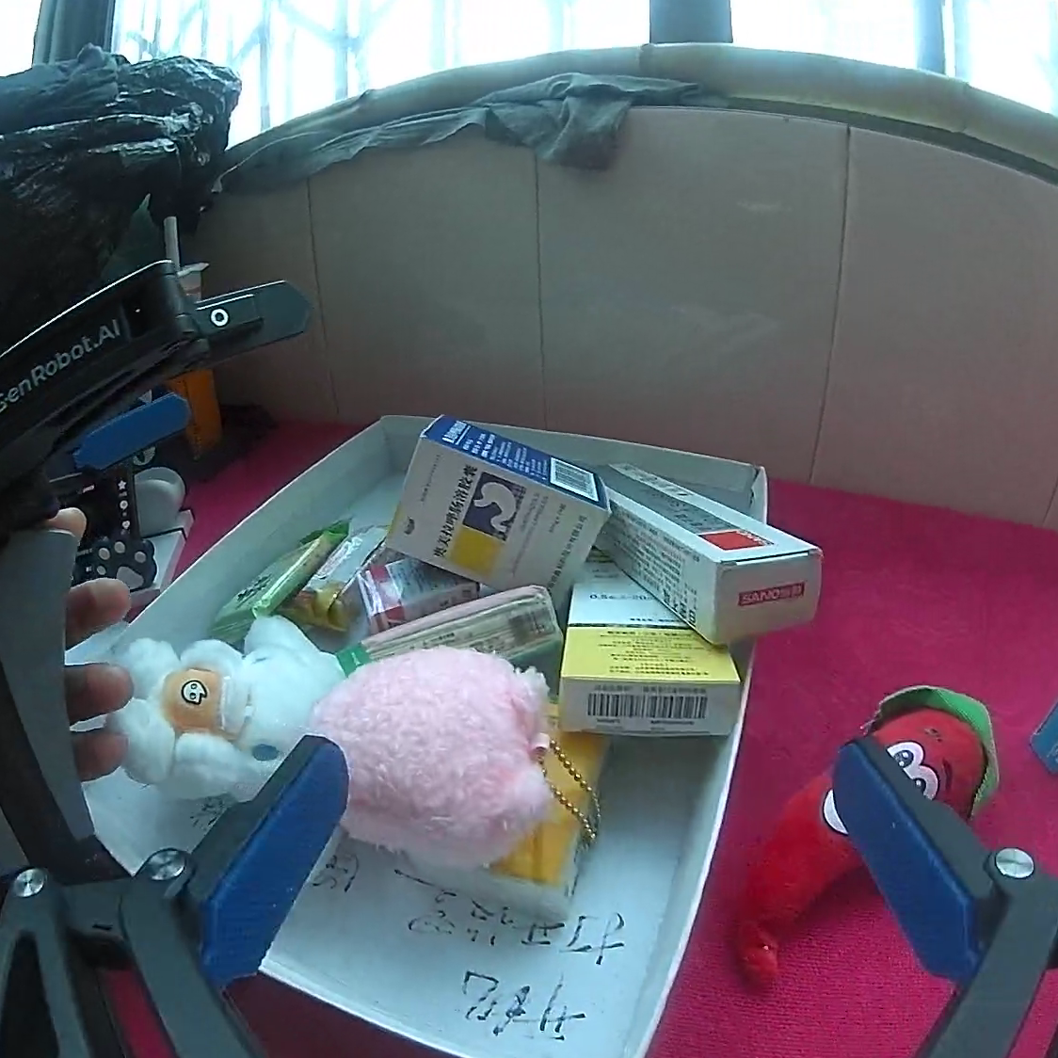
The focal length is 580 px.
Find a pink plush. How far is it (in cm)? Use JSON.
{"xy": [436, 761], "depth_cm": 13.3}
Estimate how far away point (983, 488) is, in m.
0.348
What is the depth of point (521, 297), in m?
0.371
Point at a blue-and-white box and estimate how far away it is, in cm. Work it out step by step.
Location: (492, 512)
Edge pixels: (406, 475), (594, 544)
Span in the image = √((594 − 406)² + (544 − 475)²) = 200 px
Real span ≈ 8.0 cm
Distance = focal length × real span ÷ span in the image = 580 × 8.0 ÷ 200 = 23.2 cm
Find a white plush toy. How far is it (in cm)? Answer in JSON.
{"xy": [210, 696], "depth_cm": 15.8}
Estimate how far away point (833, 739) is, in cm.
21.6
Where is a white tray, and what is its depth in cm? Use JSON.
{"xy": [697, 884], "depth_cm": 13.4}
